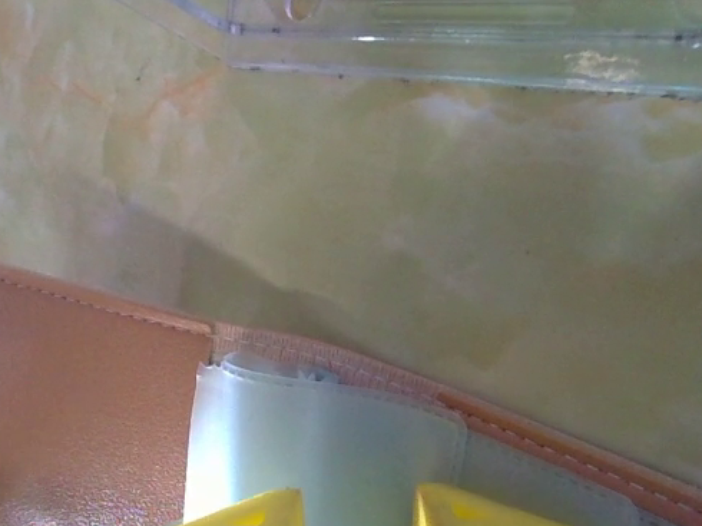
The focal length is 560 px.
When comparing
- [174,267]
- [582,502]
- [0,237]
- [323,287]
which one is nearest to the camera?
[582,502]

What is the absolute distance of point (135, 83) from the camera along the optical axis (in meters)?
0.128

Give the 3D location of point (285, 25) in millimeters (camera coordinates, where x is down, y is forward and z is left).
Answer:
(-44, 105, 12)

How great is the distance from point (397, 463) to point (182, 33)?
0.096 meters

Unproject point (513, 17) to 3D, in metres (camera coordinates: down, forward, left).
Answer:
(-0.035, 0.083, -0.024)

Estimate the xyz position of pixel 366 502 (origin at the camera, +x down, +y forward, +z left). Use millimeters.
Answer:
(42, 95, -3)

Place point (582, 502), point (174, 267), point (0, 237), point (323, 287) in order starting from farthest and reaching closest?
1. point (0, 237)
2. point (174, 267)
3. point (323, 287)
4. point (582, 502)

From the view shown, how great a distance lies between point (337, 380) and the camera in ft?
0.330

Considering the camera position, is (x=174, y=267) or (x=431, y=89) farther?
(x=174, y=267)

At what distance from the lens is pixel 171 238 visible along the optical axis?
0.413ft

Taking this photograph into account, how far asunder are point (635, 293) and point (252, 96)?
0.076m

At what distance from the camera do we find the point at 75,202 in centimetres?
14.5

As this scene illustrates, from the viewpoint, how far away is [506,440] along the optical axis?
0.087 meters

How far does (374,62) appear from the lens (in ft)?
0.313

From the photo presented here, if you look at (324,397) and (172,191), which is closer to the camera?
(324,397)

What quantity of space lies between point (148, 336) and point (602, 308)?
0.089 m

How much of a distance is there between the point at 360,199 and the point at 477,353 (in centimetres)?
3.3

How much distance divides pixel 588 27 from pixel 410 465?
0.234 feet

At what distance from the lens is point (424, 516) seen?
0.080m

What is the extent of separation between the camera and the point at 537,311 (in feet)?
0.275

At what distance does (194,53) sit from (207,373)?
0.066 m

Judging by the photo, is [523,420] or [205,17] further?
[205,17]

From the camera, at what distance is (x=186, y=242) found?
0.404ft
